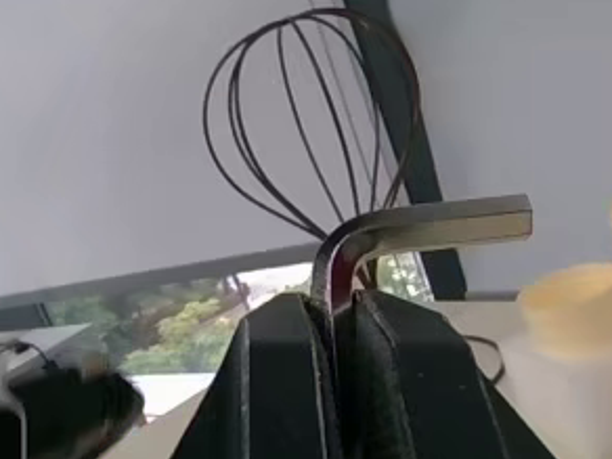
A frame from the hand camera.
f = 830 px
Between the spot at (382,214) and the spot at (608,348), the greater distance from the camera belongs to the spot at (608,348).
Between the spot at (252,369) and the spot at (334,256), the nearer to the camera turns out to be the spot at (252,369).
The Euclidean distance from the spot at (382,214) to the spot at (252,369) measures 3.5 centimeters.
Looking through the camera, the spot at (439,328) is about 8.3 centimeters away.
The distance between the lens and the spot at (235,369) is 7.6 centimeters.
The spot at (384,319) sits 8.5 centimeters from the camera.
